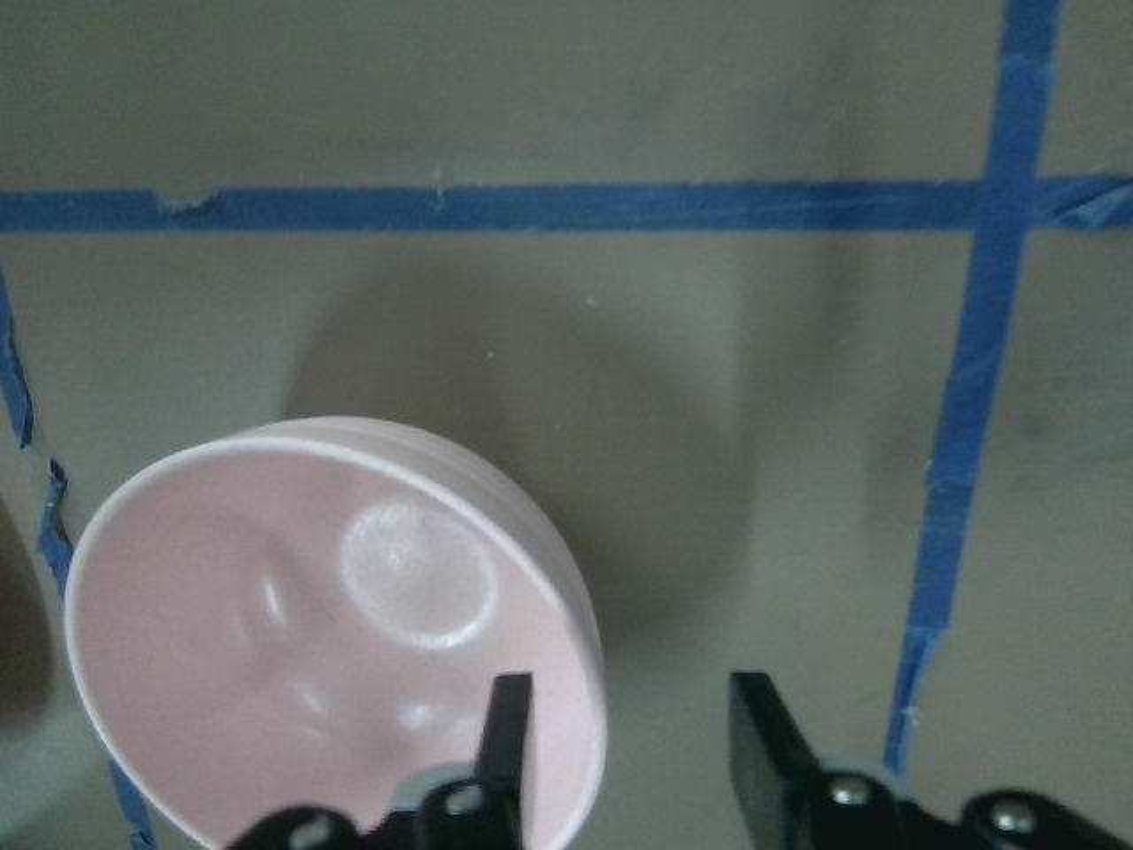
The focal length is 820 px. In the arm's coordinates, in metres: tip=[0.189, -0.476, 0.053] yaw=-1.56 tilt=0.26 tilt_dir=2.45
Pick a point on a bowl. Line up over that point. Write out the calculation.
Bowl: at (305, 594)
Where the gripper would land: (653, 589)
Offset right in the image ≈ -0.099 m
Offset up in the image ≈ -0.009 m
Image right, in the arm's axes = (cos(yaw), sin(yaw)) = (cos(-1.56), sin(-1.56)) = (0.011, -1.000)
Image up, in the arm's axes = (-sin(yaw), cos(yaw)) = (1.000, 0.011)
Move = offset right × image right + offset up × image up = -0.099 × (0.011, -1.000) + (-0.009) × (1.000, 0.011) = (-0.010, 0.099) m
Target = tip + move = (0.189, -0.476) + (-0.010, 0.099) = (0.179, -0.377) m
Distance to move = √((-0.010)² + 0.099²) = 0.100 m
Lined up before moving (within 0.02 m)? 0.100 ≥ 0.02, so no
